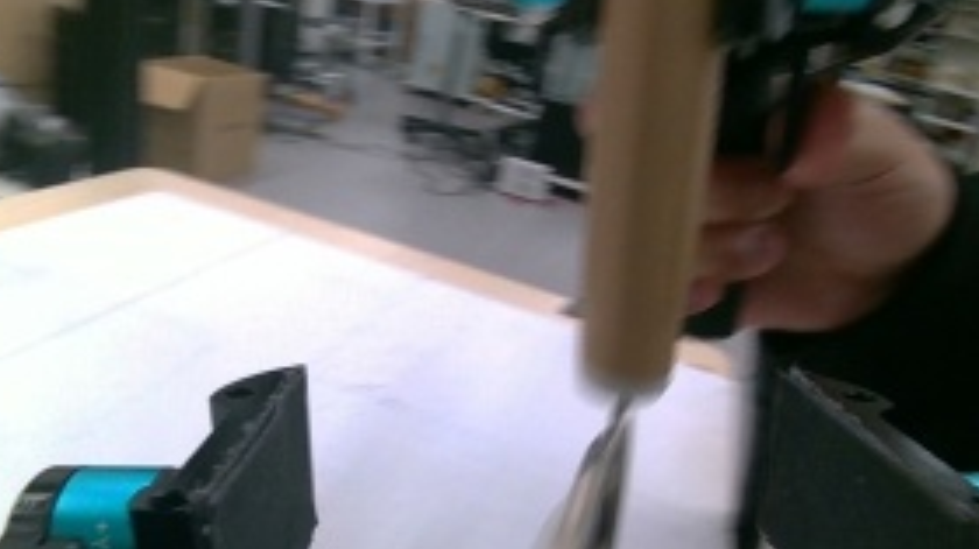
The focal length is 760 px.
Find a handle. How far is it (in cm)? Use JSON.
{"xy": [662, 61], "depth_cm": 13.4}
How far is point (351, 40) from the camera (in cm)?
426.5
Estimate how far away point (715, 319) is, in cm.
22.4
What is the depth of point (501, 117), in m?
3.95
